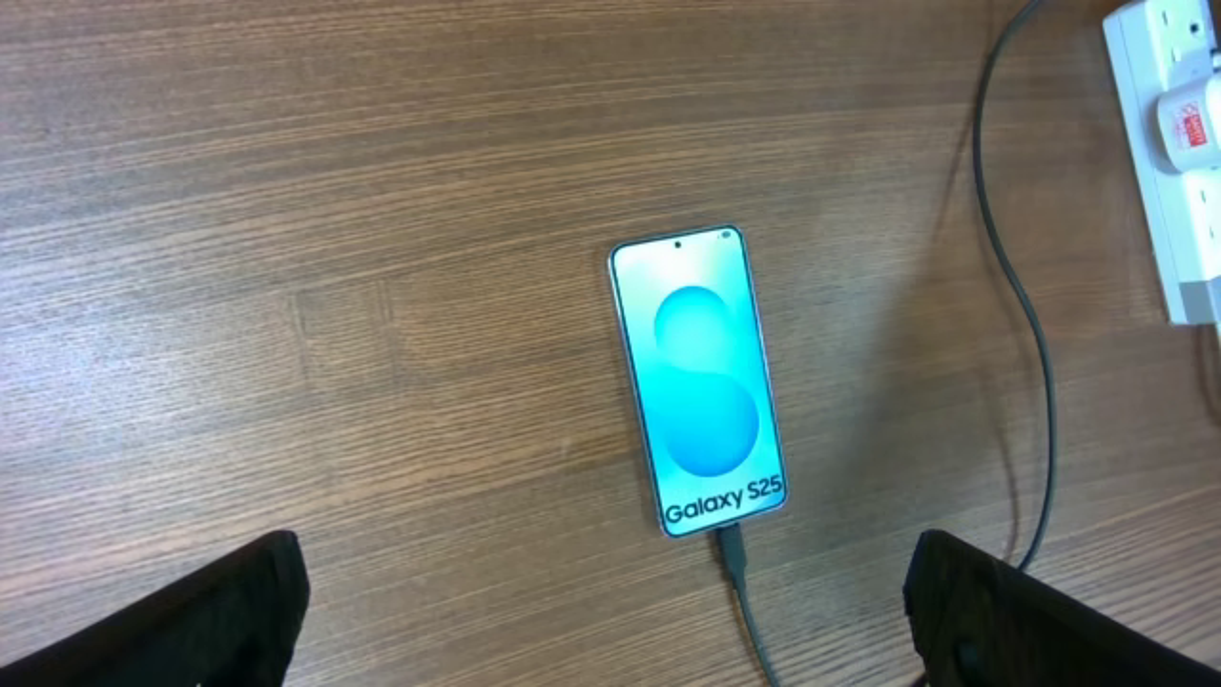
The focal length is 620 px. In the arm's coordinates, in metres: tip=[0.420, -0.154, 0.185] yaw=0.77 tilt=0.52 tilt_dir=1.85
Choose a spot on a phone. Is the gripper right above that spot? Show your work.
Phone: at (680, 273)
Going straight down, the gripper lands at: (496, 416)
Error right in the image ≈ 0.087 m
Error up in the image ≈ 0.068 m
Image right, in the arm's axes = (cos(yaw), sin(yaw)) = (cos(0.77), sin(0.77)) = (0.718, 0.696)
Image up, in the arm's axes = (-sin(yaw), cos(yaw)) = (-0.696, 0.718)
Move = error right × image right + error up × image up = 0.087 × (0.718, 0.696) + 0.068 × (-0.696, 0.718) = (0.015, 0.109) m
Goal = tip + move = (0.420, -0.154) + (0.015, 0.109) = (0.435, -0.045) m
Distance to move = √(0.015² + 0.109²) = 0.110 m
Lined up (within 0.02 m)? 0.110 ≥ 0.02, so no
